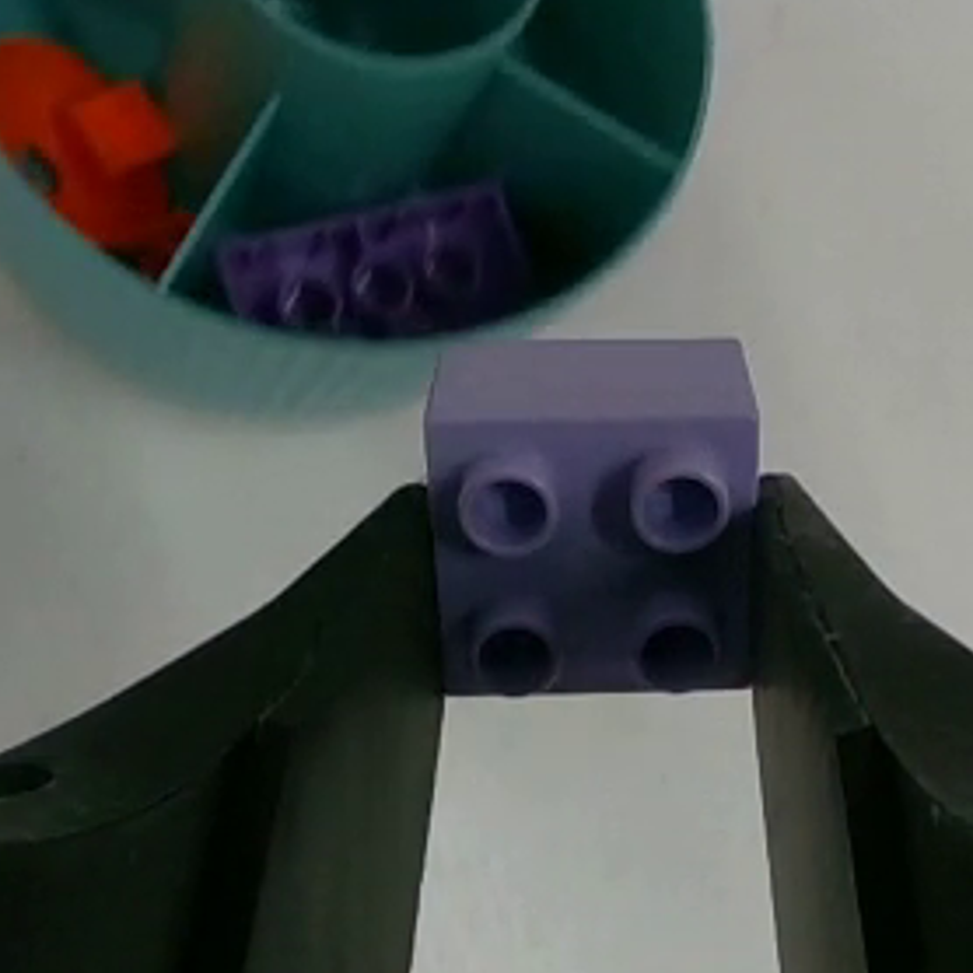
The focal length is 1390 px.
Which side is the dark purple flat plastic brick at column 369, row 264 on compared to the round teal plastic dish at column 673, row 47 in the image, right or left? Left
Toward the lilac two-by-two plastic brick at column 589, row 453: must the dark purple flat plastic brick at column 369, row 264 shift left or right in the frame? Right
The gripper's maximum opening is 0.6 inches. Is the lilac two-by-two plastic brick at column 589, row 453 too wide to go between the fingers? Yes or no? Yes
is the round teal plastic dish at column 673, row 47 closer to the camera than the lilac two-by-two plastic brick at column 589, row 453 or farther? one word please Farther
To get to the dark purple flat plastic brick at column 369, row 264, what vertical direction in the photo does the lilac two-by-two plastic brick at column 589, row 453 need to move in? Up
